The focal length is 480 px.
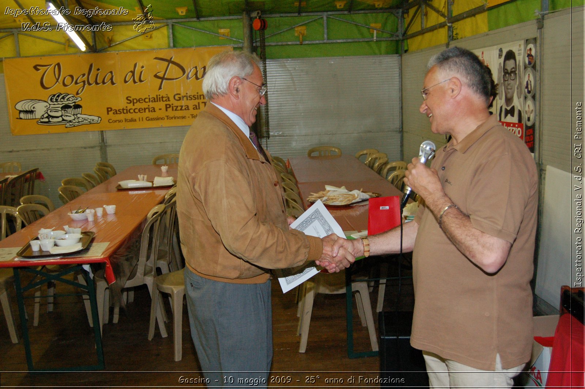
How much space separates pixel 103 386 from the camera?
3.39 m

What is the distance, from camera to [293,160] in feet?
24.1

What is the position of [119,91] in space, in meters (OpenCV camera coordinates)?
(-2.97, -1.77, 8.30)

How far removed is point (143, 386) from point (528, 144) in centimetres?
367

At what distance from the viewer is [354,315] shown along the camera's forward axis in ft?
14.3

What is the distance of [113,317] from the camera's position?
4.48 meters

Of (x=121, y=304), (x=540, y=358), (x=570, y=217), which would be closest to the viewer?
(x=540, y=358)

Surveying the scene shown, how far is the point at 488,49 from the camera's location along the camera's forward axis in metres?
4.97

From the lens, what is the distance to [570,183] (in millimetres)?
3361

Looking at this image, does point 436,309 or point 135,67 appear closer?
point 436,309

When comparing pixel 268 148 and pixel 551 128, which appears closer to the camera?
pixel 551 128

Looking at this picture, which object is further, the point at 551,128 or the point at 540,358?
the point at 551,128

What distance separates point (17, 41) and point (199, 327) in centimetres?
789

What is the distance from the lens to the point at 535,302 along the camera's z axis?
4020 mm

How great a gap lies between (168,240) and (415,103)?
4.88 metres

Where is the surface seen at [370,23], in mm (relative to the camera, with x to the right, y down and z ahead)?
(1345, -2952, 8328)

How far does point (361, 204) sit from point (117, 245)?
2.04 m

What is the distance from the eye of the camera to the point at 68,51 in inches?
324

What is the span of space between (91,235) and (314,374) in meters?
1.93

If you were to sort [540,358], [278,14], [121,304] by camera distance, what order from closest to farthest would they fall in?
[540,358]
[121,304]
[278,14]

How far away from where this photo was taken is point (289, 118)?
27.9ft

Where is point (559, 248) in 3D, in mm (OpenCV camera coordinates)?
(2020, 405, 3650)

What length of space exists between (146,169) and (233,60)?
5.41 m
